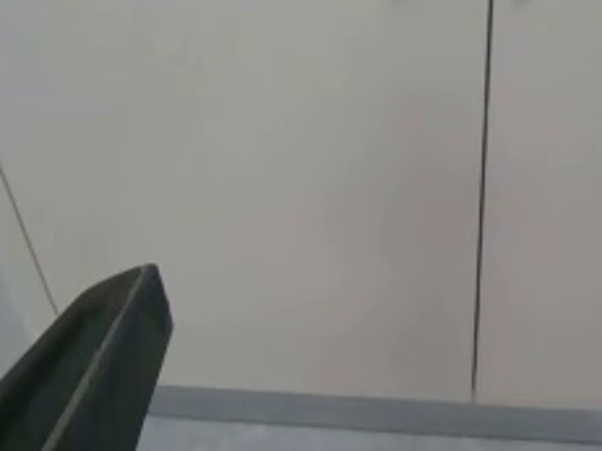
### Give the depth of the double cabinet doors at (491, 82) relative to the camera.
62.8 cm.

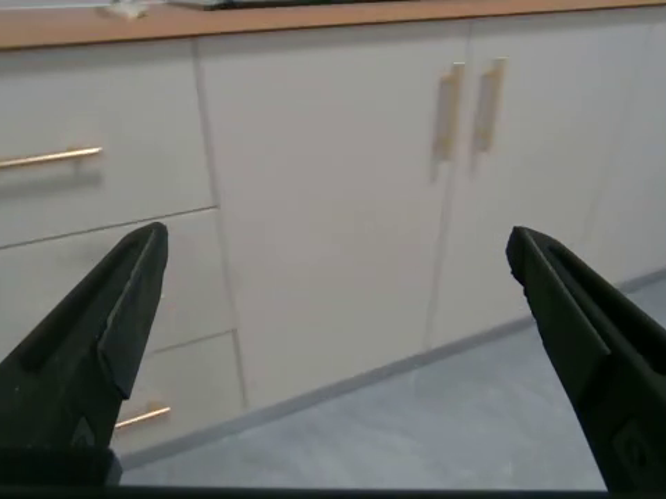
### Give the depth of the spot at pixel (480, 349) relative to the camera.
113.8 cm.

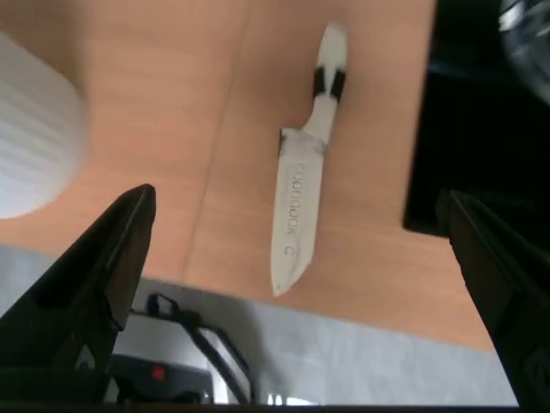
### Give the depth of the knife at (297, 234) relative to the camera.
35.6 cm.

